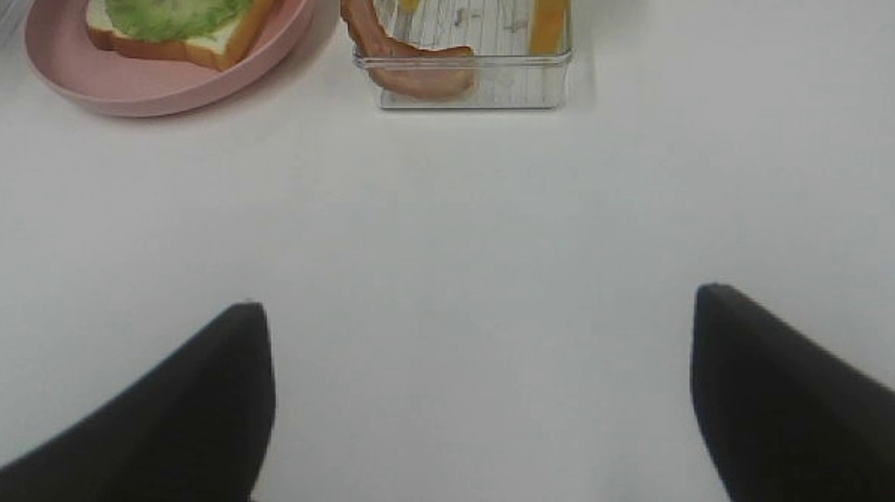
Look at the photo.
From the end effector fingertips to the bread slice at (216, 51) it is 16.4 inches.
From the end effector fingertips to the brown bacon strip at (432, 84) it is 13.8 inches.
